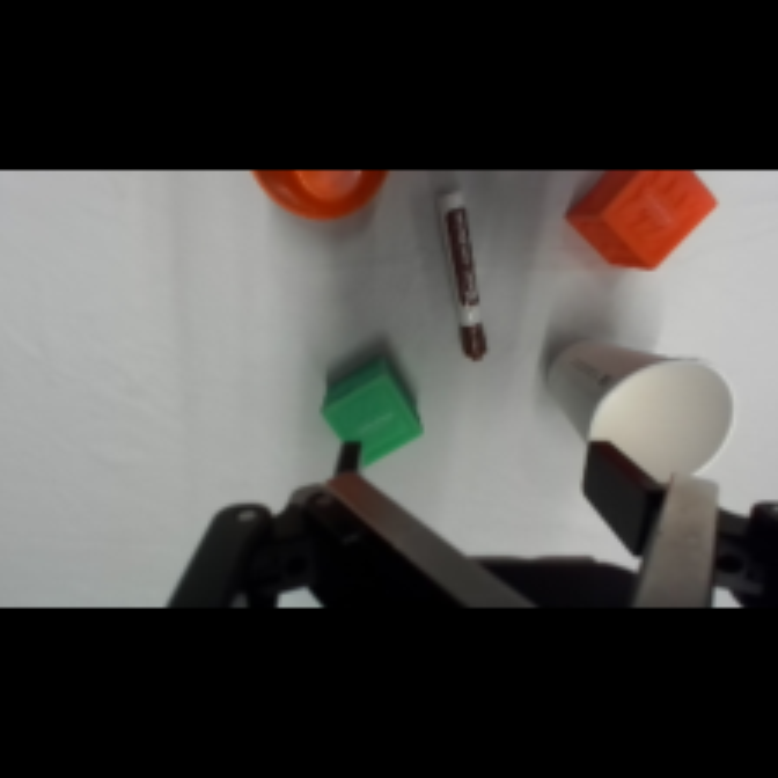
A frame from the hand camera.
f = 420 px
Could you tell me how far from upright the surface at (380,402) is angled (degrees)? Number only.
87
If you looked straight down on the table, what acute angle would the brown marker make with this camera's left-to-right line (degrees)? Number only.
77
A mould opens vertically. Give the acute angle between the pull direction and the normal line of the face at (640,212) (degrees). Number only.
3
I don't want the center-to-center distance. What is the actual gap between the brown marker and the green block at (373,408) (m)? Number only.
0.05
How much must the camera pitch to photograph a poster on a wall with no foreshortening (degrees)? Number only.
71
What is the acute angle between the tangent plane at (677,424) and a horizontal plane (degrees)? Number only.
50
